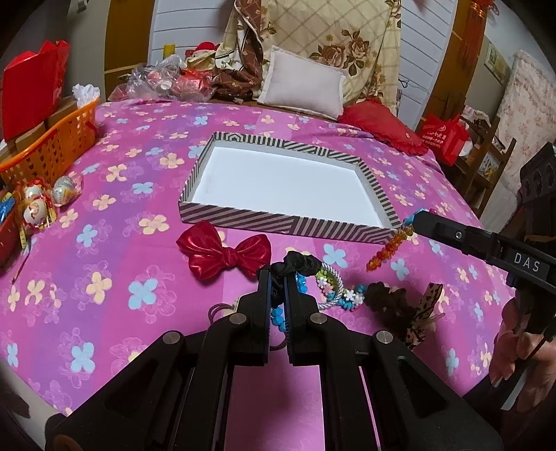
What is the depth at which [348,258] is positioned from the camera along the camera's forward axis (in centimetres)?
28.2

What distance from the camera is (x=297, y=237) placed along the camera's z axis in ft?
0.951

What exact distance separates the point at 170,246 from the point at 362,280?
249 mm

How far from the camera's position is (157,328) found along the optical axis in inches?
6.71

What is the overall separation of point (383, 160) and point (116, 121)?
821mm

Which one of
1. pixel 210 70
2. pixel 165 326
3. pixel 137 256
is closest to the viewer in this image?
pixel 165 326

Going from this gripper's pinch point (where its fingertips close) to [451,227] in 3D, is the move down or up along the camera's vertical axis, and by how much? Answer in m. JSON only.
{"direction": "up", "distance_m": 0.034}

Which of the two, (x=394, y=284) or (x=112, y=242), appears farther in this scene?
(x=394, y=284)

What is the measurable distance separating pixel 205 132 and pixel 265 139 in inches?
6.56

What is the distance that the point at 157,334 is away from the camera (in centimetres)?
16.6

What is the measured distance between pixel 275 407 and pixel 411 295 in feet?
0.774

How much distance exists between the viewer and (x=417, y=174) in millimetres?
586

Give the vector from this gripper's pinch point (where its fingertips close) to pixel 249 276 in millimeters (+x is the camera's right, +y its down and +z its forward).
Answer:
(-29, 20, 104)

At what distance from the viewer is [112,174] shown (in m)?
0.295

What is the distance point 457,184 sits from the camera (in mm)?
954

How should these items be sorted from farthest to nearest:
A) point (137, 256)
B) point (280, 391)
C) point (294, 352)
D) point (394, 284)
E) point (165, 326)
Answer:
point (394, 284) > point (137, 256) > point (165, 326) > point (280, 391) > point (294, 352)

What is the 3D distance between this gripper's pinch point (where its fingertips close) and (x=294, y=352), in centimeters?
6.5

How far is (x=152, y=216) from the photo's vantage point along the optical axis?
26.4 cm

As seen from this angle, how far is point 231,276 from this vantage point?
23.1 cm

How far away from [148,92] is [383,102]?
3.742ft

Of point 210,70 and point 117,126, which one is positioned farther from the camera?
point 210,70

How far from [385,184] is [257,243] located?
383 millimetres

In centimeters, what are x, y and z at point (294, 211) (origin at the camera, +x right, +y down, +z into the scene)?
(3.0, -2.3, 32.2)

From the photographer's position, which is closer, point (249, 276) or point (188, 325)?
point (188, 325)

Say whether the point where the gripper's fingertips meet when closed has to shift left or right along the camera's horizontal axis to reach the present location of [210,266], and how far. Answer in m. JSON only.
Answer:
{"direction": "left", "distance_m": 0.064}

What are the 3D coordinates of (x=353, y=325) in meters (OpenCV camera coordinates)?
(0.089, 0.112, 0.213)

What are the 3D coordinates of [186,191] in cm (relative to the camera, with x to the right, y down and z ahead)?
(-11.7, -4.7, 26.4)
